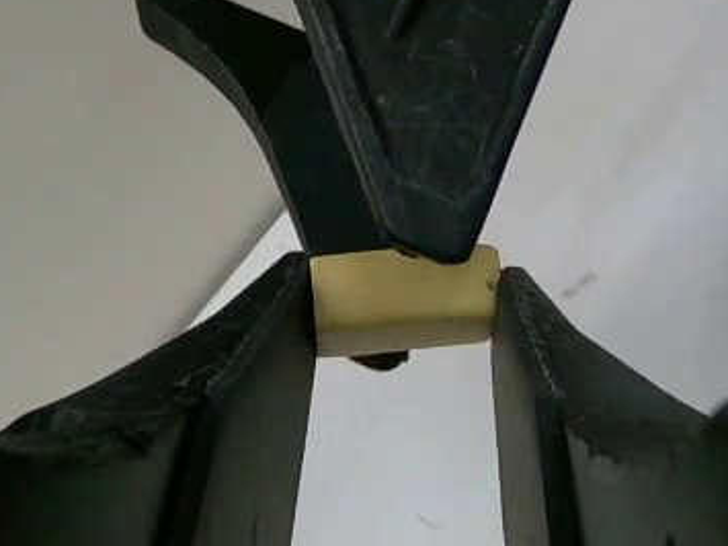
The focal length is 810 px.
### Determine the distance from point [109, 9] to point [345, 124]. I need it in cm. No need to be exact. Leave out the unit.
54

### What's the camera depth reading for point [614, 331] in cm? No need to be exact. Leave out the unit.
49

### How far is point [146, 432] from where the picture was taken in cm? No need to be exact. Leave out the unit.
7

### Point [85, 202] or point [345, 124], which one's closer?
point [345, 124]

### i need the depth for point [187, 7]
I need it in cm. No need to be exact. Leave out the unit.
21

### What's the z-distance of point [109, 9] from the camera in cm? No need to be exact. Leave out the unit.
59

### Calculate the distance from point [187, 7] to point [146, 432]. I need it in cm. No need to be exact. Leave out the unit.
16

